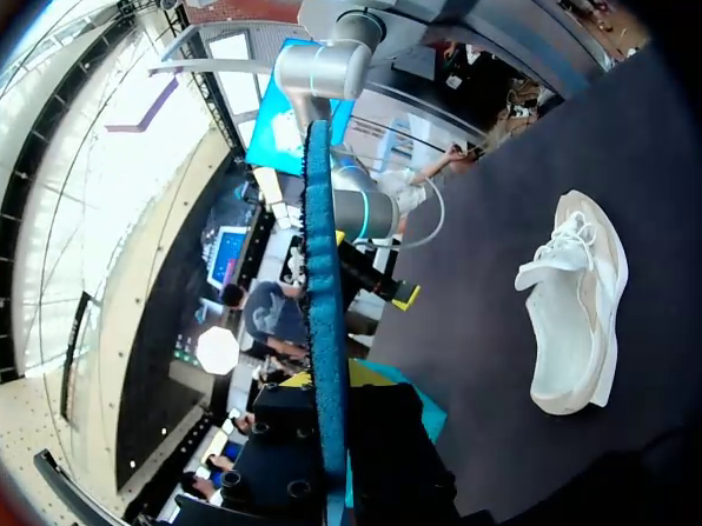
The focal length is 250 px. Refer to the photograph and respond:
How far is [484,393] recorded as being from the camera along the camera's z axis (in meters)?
0.358

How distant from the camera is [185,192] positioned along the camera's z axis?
15.111 ft

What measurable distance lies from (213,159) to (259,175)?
1.300 meters

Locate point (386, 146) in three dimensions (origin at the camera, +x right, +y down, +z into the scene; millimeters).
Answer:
(378, -1203, 2363)

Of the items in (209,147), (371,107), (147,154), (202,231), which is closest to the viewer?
(371,107)

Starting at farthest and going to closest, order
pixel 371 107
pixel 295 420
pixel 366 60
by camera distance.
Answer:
pixel 371 107 → pixel 366 60 → pixel 295 420

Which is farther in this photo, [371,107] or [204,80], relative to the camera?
[204,80]

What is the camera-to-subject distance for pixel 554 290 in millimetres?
219

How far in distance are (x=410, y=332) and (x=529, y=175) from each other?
56.3cm

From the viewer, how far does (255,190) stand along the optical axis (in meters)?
6.037

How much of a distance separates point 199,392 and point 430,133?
7365mm

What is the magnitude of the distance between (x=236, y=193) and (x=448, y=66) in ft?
18.978

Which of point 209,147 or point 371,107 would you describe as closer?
point 371,107

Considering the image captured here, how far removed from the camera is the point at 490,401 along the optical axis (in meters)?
0.334

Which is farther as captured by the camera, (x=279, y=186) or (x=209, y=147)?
(x=279, y=186)

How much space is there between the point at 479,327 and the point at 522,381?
168 mm

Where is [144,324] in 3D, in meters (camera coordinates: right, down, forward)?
(-4.533, 1.351, 3.968)

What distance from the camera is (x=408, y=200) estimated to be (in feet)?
5.068

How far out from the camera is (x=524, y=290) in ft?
1.167

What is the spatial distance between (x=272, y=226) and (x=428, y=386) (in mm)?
6412

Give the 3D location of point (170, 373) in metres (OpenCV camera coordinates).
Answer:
(-4.878, 3.019, 4.960)

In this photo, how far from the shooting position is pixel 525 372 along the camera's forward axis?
0.948 ft

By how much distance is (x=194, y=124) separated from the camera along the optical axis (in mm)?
4075
